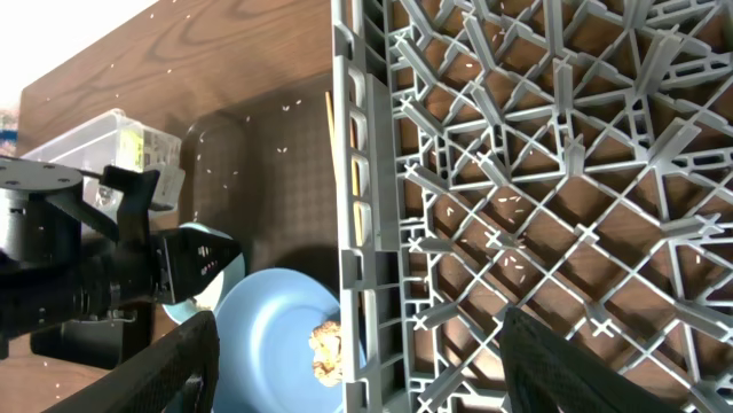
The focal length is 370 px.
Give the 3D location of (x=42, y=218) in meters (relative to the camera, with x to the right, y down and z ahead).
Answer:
(-0.216, 0.009, 0.248)

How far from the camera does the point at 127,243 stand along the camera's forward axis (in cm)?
32.4

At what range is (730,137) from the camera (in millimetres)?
244

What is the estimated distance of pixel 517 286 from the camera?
0.31m

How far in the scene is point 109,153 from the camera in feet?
1.95

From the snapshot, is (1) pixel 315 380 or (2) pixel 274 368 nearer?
(1) pixel 315 380

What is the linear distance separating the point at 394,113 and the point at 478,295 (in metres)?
0.19

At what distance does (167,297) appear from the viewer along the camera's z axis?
332mm

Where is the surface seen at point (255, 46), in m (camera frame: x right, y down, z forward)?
(-0.145, -0.213, 0.500)

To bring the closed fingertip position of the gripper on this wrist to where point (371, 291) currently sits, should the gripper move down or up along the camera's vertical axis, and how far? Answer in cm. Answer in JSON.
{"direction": "down", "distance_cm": 3.5}

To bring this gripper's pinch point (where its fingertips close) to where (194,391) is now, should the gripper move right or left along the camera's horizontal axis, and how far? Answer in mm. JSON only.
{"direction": "left", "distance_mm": 32}

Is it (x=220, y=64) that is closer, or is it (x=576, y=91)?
(x=576, y=91)

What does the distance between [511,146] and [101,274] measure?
0.35 meters

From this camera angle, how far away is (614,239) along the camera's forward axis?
0.27 meters

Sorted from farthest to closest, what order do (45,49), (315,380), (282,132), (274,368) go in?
(45,49), (282,132), (274,368), (315,380)

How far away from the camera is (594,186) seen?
0.930 ft

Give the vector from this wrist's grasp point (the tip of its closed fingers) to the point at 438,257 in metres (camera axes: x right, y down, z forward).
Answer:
(0.066, 0.012, 0.233)

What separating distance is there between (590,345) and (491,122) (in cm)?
18.9

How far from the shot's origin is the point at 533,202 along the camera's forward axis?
0.29 m

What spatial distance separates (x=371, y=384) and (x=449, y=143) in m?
0.21

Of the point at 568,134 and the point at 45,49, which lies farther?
the point at 45,49

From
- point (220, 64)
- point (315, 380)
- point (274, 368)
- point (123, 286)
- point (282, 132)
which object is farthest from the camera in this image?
point (220, 64)

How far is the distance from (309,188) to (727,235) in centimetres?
34.9

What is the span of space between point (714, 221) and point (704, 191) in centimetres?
2.3

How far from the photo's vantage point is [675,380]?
248 millimetres

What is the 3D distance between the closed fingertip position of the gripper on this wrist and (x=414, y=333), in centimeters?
26.4

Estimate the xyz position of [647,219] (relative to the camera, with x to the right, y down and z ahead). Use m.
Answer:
(0.200, 0.011, 0.259)
